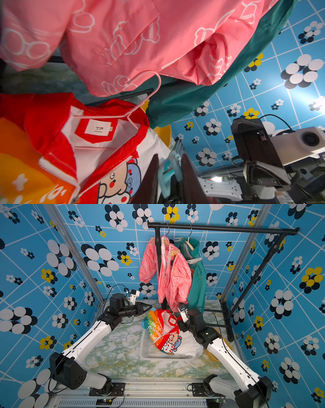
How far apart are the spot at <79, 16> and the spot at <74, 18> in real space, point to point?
~0.6 cm
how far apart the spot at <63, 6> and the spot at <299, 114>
~88.4 cm
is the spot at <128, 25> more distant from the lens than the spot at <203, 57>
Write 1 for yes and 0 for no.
0
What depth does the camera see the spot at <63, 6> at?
~11.5 cm
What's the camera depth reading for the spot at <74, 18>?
~13.2 cm
